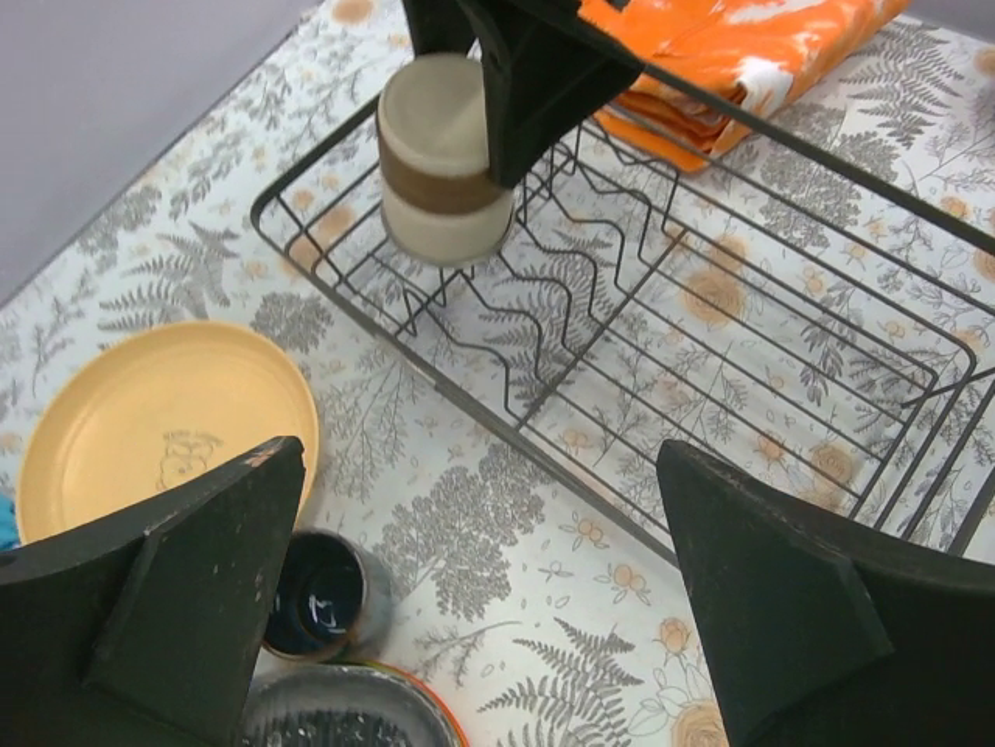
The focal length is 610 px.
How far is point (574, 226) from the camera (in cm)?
48.2
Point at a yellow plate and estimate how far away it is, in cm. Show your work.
Location: (181, 397)
Edges: (30, 443), (313, 403)
Size in pixels = √((313 - 30)² + (443 - 403)²) = 286 px
Actual size ≈ 19.1 cm
Distance = focal length · actual size / size in pixels = 610 · 19.1 / 286 = 40.7 cm
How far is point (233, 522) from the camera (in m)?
0.110
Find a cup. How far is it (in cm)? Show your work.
Location: (443, 210)
Edges: (439, 53), (450, 264)
Size in pixels = √((450 - 439)² + (264 - 53)²) = 211 px
Actual size ≈ 10.0 cm
Distance = focal length · actual size / size in pixels = 610 · 10.0 / 211 = 28.9 cm
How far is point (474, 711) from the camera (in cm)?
35.1
